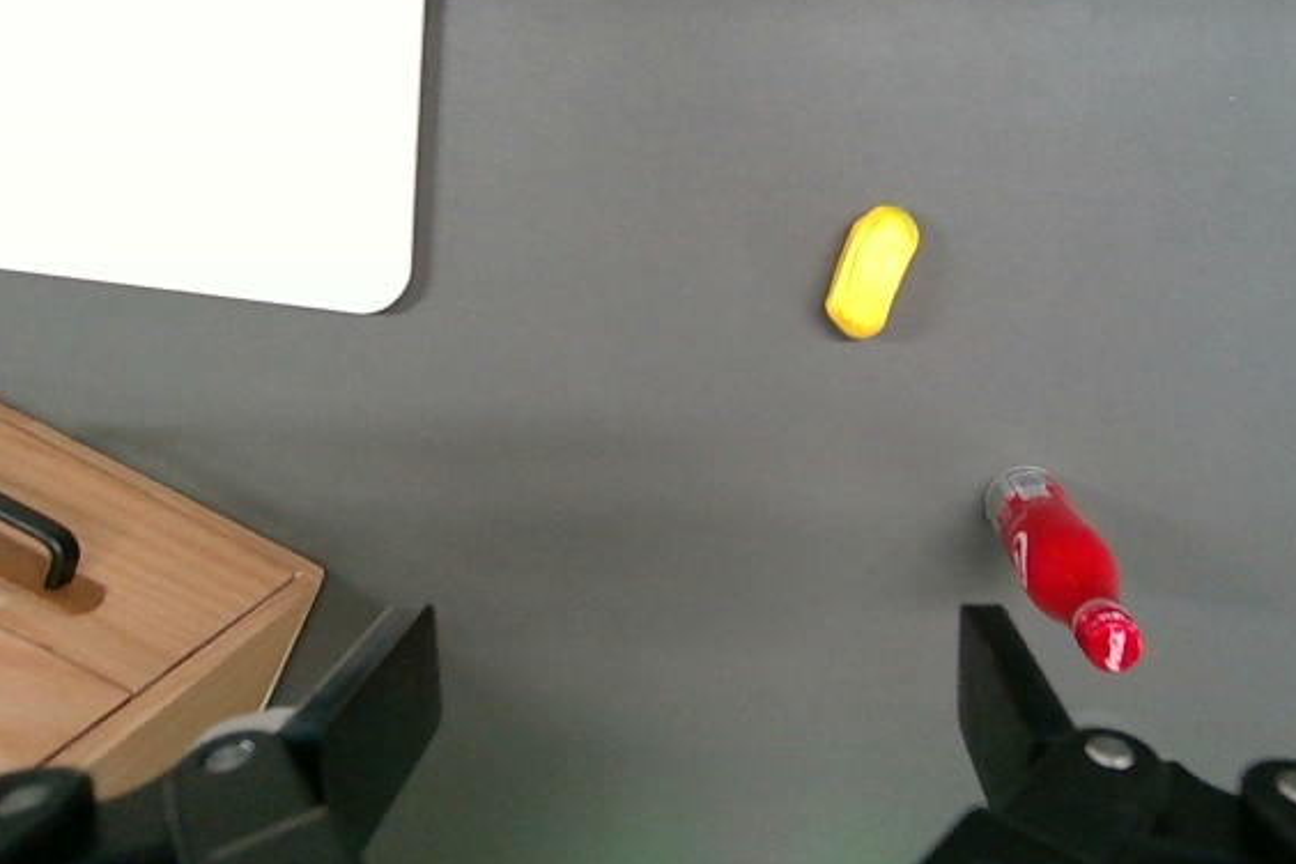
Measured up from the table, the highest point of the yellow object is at 4.7 centimetres.
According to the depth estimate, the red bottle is 46.3 centimetres from the camera.
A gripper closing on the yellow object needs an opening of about 4.0 centimetres.
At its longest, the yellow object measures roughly 8.2 centimetres.
